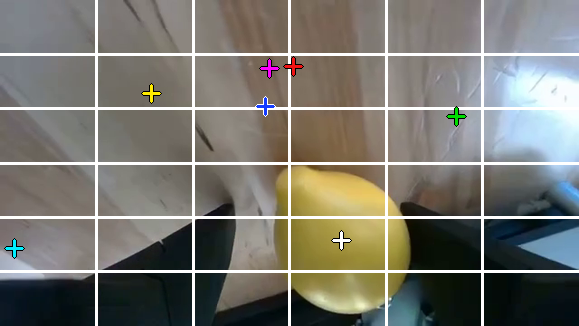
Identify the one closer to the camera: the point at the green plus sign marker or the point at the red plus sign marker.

the point at the red plus sign marker

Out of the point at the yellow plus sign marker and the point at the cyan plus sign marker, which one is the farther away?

the point at the cyan plus sign marker

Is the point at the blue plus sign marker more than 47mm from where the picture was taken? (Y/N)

Y

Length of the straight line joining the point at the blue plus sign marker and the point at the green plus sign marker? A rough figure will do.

approx. 67mm

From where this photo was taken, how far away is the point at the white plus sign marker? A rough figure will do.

approx. 85mm

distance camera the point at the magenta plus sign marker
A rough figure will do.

approx. 77mm

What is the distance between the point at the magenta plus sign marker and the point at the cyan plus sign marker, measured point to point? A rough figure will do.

approx. 105mm

